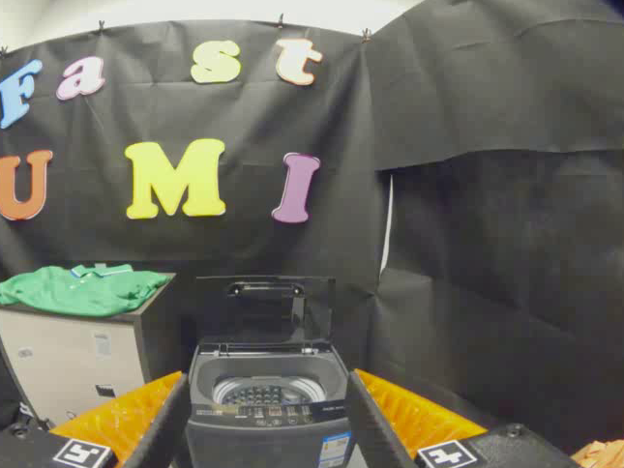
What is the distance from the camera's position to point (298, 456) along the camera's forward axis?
0.472 metres

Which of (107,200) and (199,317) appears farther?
(107,200)

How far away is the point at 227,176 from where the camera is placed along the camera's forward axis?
1.058 m

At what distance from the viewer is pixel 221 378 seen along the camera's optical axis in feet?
2.248

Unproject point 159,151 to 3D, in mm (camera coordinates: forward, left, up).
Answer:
(962, 522, 344)

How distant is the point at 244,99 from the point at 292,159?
32.2 cm

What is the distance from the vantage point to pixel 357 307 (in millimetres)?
1200

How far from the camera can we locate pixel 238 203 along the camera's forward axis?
1.084m

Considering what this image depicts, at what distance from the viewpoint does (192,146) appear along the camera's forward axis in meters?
0.998

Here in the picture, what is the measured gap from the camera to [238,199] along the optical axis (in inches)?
42.59

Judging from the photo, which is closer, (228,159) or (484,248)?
(484,248)

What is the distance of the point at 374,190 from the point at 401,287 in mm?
421

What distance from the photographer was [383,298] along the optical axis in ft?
3.807

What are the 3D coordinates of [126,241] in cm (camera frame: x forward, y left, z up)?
(97.6, 66.1, -2.0)

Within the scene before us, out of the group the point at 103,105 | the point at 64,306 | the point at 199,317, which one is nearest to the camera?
the point at 64,306

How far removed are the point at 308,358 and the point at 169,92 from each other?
1.123 metres

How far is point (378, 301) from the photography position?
3.888ft

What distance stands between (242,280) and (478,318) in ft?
2.123

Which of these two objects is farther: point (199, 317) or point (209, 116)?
point (209, 116)

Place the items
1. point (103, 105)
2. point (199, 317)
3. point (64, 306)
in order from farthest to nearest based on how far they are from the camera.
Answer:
1. point (103, 105)
2. point (199, 317)
3. point (64, 306)

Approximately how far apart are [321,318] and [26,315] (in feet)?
2.310

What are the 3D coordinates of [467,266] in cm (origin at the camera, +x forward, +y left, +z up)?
(79.5, -44.1, -9.5)

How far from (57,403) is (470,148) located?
4.015 ft
